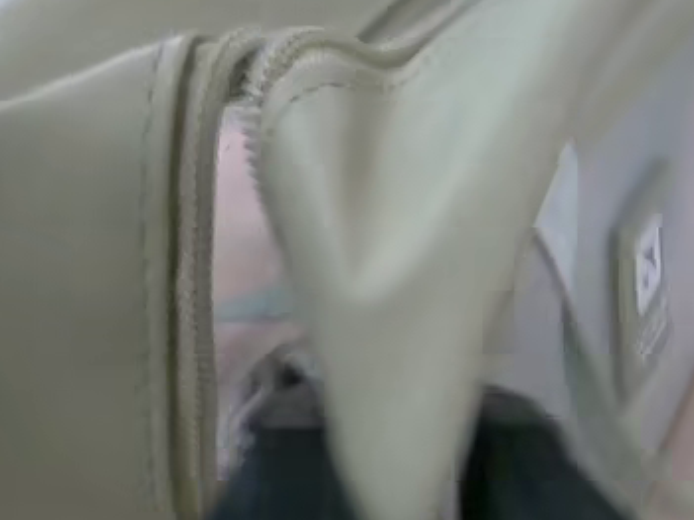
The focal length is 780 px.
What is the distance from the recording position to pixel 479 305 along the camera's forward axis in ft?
0.238

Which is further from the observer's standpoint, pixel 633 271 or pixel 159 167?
pixel 633 271

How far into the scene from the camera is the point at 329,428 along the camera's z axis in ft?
0.238

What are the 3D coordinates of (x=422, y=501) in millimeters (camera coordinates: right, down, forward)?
(6, 21, 66)

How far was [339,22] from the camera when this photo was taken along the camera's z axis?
0.365ft

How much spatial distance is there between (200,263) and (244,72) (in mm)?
20

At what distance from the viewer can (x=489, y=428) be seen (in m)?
0.073

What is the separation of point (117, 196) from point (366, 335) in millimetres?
30

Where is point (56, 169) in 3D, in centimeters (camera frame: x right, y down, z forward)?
(-3.0, -0.9, 8.0)

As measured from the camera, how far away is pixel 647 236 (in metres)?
0.173

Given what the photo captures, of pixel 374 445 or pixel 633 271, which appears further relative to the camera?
pixel 633 271

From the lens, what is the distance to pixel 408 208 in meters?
0.078

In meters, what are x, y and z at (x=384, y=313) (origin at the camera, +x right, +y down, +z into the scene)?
(0.003, 0.005, 0.072)

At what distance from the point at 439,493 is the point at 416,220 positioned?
0.026 m

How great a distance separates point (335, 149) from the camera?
79 millimetres

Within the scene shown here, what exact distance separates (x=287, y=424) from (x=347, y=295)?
0.044 feet

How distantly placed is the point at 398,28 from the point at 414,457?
6.6 centimetres

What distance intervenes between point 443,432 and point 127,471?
0.128ft

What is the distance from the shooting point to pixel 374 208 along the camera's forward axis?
78 millimetres

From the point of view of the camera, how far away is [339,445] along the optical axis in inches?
2.77
